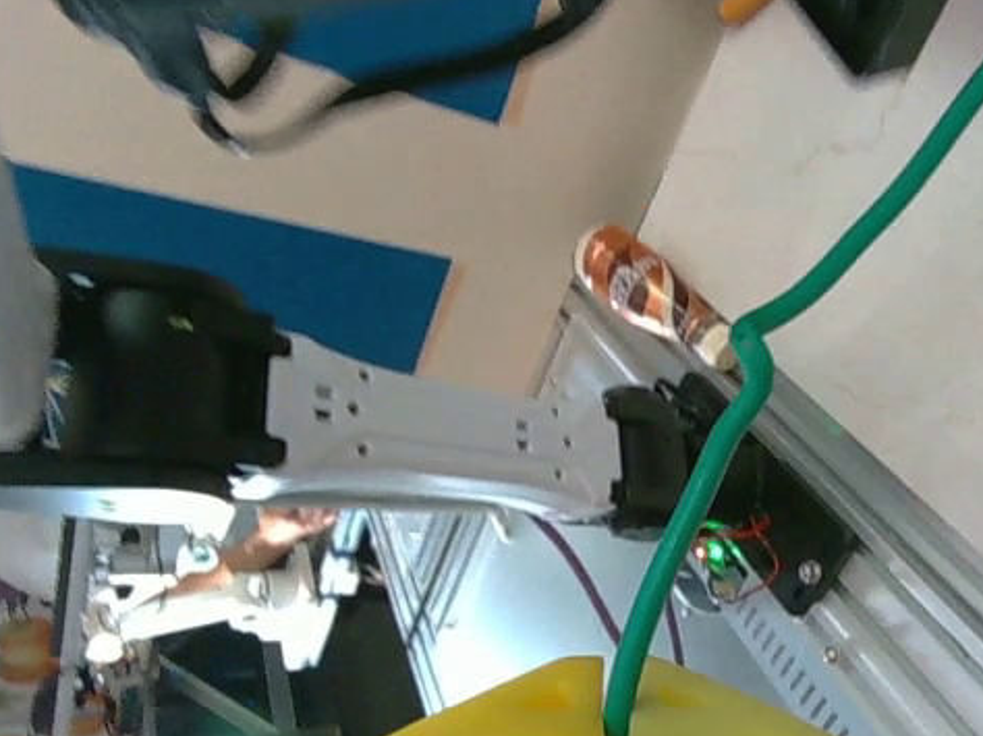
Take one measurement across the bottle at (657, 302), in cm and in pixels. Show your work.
True span ≈ 4.8 cm
Endpoints: (638, 327), (677, 279)
Span in the image = sqrt((677 - 638)^2 + (327 - 279)^2) = 62 px
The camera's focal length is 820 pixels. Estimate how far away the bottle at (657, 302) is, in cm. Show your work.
Depth = focal length * true span / span in the image = 820 * 4.8 / 62 = 63.5 cm
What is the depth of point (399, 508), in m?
0.425
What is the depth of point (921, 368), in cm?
46.3
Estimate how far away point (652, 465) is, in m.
0.470
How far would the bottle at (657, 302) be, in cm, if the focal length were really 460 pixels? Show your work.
Depth = focal length * true span / span in the image = 460 * 4.8 / 62 = 35.6 cm
